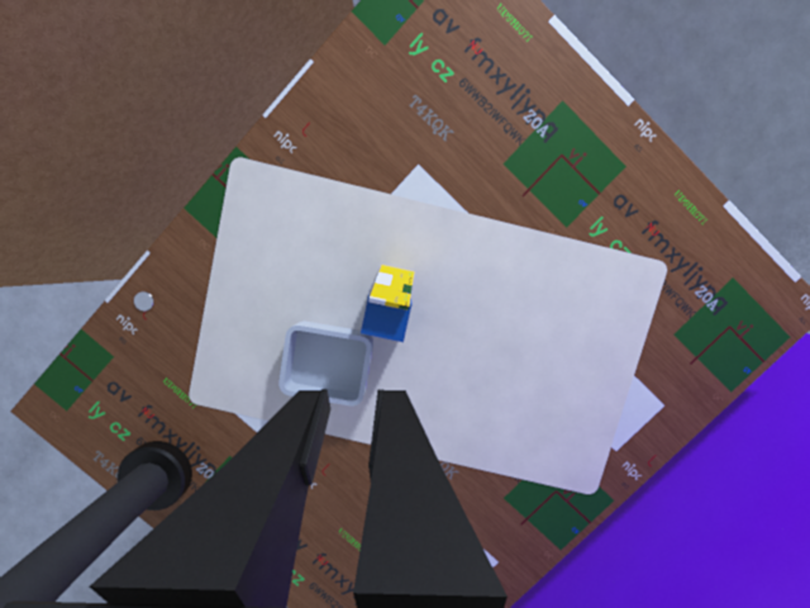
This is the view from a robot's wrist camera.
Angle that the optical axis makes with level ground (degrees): 84°
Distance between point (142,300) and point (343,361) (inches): 10.7 inches
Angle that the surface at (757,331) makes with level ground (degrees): 0°
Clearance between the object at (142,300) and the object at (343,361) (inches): 7.3 inches
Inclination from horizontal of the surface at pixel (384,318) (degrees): 0°
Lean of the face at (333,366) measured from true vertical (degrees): 90°
